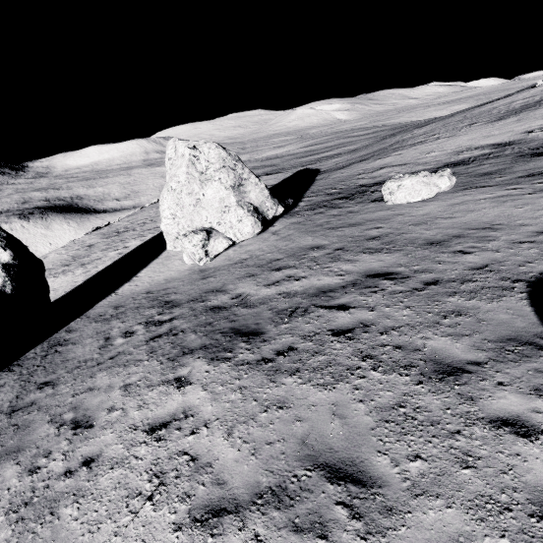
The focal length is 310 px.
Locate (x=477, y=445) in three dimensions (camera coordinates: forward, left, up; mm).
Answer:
(4100, -2685, -2266)

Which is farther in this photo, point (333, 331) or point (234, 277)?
point (234, 277)

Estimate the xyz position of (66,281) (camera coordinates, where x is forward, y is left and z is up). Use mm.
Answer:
(25044, 16375, -836)

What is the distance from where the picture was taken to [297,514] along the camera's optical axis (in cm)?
386

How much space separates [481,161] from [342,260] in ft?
44.7

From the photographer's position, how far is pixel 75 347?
11.6 metres

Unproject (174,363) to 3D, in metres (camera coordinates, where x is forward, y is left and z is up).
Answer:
(7.61, 2.35, -2.23)

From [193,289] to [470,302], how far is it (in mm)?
9627

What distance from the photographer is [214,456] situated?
16.1 ft

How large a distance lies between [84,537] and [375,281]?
7.79m

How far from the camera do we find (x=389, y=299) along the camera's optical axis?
25.1 ft

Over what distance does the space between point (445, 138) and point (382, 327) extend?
2891 centimetres

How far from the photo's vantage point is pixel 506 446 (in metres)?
4.01

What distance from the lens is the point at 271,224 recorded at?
1819 cm

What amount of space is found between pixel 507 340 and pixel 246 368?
4868mm

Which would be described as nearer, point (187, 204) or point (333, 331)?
point (333, 331)

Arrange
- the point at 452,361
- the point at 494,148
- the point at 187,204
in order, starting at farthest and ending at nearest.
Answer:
the point at 494,148, the point at 187,204, the point at 452,361

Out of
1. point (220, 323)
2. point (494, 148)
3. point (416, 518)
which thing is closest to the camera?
point (416, 518)

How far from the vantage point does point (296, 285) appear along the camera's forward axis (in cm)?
995

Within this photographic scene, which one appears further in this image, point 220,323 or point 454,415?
point 220,323

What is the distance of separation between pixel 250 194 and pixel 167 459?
13.9 m

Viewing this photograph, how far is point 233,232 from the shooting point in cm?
1619

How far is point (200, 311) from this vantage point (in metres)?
10.4
